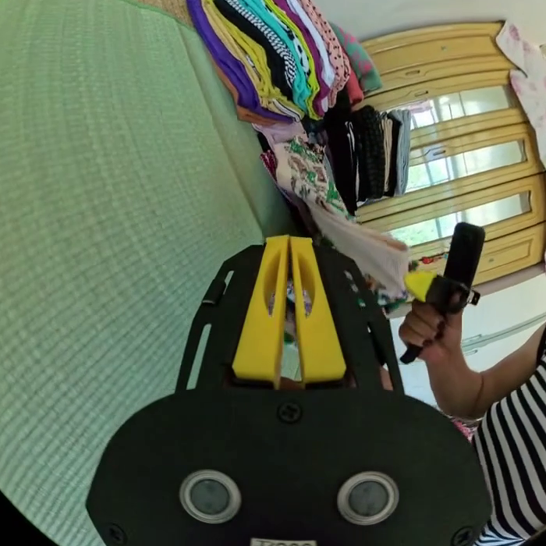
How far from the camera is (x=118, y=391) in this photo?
0.661 ft

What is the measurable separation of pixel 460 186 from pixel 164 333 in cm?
214.4

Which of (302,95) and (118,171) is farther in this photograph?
(302,95)

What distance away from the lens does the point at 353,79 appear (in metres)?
0.839

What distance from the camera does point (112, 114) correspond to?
0.212m

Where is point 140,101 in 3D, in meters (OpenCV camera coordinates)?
(-0.226, -0.270, 0.250)

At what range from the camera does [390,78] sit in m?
1.024

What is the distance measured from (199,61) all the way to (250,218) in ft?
1.426

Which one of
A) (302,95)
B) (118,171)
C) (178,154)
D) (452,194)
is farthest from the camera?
(452,194)

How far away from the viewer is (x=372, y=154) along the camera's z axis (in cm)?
106.4

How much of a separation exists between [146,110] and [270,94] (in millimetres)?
345

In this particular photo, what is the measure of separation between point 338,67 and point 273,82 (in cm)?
18.6

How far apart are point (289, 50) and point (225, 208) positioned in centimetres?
44.4

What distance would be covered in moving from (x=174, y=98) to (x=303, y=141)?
571 millimetres

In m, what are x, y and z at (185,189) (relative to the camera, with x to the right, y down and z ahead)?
(-0.153, -0.139, 0.342)

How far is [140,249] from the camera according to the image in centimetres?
26.3

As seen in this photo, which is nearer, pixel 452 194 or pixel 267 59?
pixel 267 59

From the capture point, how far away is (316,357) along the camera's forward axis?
2.74 inches

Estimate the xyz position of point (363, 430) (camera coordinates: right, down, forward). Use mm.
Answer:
(22, 41, 46)

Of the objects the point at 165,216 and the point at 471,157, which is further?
the point at 471,157

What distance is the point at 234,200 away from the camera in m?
0.461

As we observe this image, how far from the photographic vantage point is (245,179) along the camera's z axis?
0.510 meters

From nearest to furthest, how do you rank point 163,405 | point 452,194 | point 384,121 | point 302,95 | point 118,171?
point 163,405
point 118,171
point 302,95
point 384,121
point 452,194
